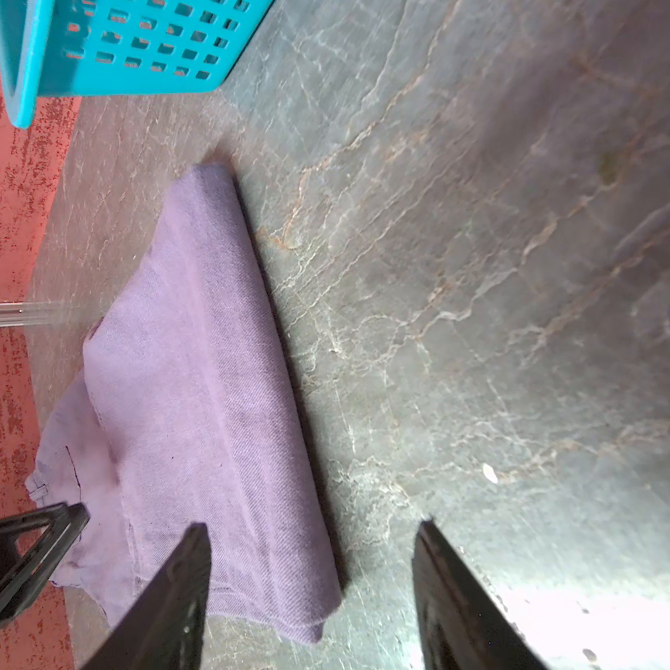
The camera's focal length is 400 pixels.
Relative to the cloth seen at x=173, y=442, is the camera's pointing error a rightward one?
yes
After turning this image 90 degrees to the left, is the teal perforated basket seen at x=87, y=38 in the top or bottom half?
bottom
